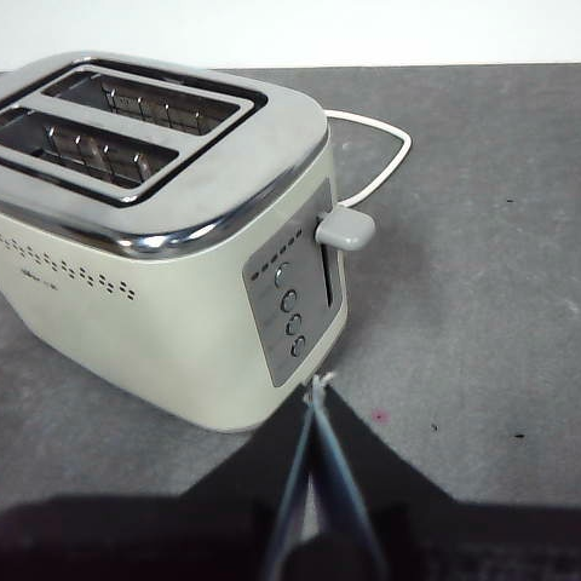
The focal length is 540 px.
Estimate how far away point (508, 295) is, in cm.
43.3
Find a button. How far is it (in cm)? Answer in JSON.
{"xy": [293, 326], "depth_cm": 32.4}
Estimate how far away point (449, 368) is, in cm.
39.2
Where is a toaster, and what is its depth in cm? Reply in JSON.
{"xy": [145, 205], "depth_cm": 25.0}
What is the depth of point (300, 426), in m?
0.105
